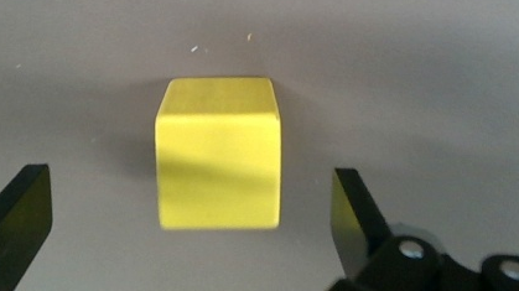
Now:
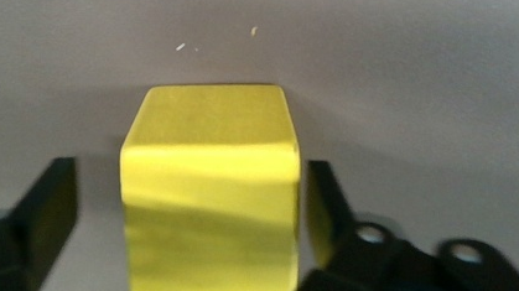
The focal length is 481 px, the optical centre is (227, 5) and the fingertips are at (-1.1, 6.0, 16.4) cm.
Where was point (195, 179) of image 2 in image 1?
[207, 138]
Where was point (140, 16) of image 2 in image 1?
[164, 25]
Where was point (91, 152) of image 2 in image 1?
[125, 129]
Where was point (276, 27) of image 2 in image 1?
[267, 35]
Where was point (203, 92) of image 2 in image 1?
[212, 82]
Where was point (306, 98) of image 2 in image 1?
[289, 88]
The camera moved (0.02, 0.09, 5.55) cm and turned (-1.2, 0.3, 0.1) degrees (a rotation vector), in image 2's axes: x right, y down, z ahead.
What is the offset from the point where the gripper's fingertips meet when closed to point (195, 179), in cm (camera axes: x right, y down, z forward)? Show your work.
Match in image 1: (207, 138)
Lens distortion: small
Corrected for the turn = (207, 138) rotated by (1.2, -0.3, -0.1) degrees = (205, 127)
Parallax in y = 127 − 179 = -52 px
Pixels from centre = 127 − 5 = 122 px
Depth = (focal length × move down − pixels from centre × move ahead) / parallax = (481 × 0.09 − 122 × 5.55) / (-52) = (43.29 − 677.1) / (-52) = -633.81 / (-52) = 12.2 cm
Right of the camera = (x − centre x) × depth / focal length = (195 − 227) × 12.2 / 481 = -0.8 cm
Down from the camera = (y − centre y) × depth / focal length = (179 − 5) × 12.2 / 481 = 4.4 cm
From the fingertips = (right, down, depth) − fingertips = (-0.8, 4.4, 12.2) − (-1.1, 6.0, 16.4) = (0.3, -1.6, -4.2) cm
Between the fingers? no
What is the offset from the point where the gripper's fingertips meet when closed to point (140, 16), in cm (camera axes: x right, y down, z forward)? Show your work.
Match in image 1: (164, 25)
Lens distortion: small
Corrected for the turn = (164, 25) rotated by (1.2, -0.3, -0.1) degrees = (162, 15)
Parallax in x = 162 − 140 = 22 px
Pixels from centre = 162 − 227 = -65 px
Depth = (focal length × move right − pixels from centre × move ahead) / parallax = (481 × 0.02 − (-65) × 5.55) / 22 = (9.62 − (-360.75)) / 22 = 370.37 / 22 = 16.8 cm
Right of the camera = (x − centre x) × depth / focal length = (140 − 227) × 16.8 / 481 = -3.0 cm
Down from the camera = (y − centre y) × depth / focal length = (16 − 5) × 16.8 / 481 = 0.4 cm
From the fingertips = (right, down, depth) − fingertips = (-3.0, 0.4, 16.8) − (-1.1, 6.0, 16.4) = (-1.9, -5.6, 0.4) cm
Between the fingers? no
